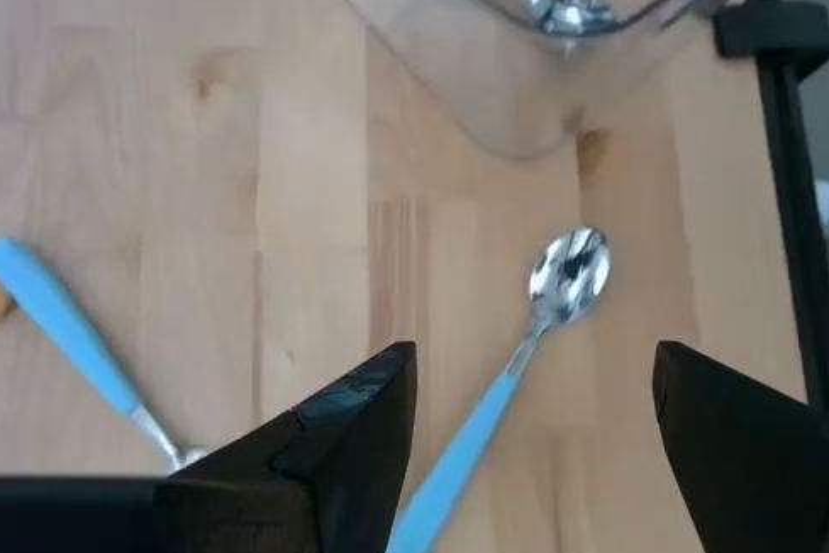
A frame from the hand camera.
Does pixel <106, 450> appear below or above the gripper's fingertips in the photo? Below
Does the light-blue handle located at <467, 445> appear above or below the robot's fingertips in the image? Below
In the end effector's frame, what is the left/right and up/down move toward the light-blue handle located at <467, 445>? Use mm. Left 17mm, then down 80mm
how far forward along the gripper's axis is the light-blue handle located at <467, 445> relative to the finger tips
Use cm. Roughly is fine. Approximately 8cm
